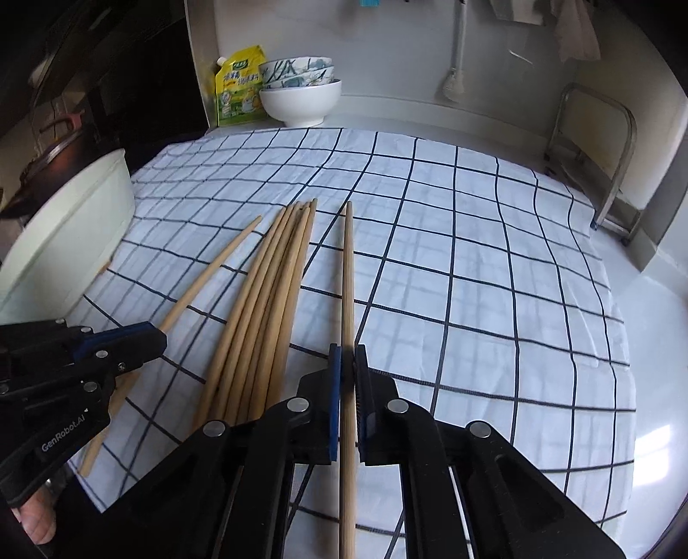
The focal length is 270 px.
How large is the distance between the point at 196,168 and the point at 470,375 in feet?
1.29

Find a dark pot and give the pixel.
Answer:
(47, 158)

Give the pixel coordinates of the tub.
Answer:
(64, 240)

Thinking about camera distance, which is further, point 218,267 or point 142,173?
point 142,173

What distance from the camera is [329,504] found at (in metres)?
0.09

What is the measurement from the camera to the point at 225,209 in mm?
225

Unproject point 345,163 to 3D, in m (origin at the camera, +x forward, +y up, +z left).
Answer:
(0.266, 0.143, 0.000)

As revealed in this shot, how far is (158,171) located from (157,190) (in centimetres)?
8.1

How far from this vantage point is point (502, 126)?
0.33 m

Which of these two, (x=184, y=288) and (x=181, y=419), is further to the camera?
(x=184, y=288)

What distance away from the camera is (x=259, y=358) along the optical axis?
0.13 m

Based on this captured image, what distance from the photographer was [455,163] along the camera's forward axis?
0.800 ft

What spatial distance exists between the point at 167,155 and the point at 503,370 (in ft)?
1.80

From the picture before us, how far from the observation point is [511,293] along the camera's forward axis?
15.5 cm

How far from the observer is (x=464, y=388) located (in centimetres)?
12.1

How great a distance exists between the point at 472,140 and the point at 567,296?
32.3 cm

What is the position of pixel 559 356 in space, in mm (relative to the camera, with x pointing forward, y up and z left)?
(123, -40, -135)

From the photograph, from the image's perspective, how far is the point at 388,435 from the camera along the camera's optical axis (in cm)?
6.8

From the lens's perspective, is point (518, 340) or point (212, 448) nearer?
point (212, 448)
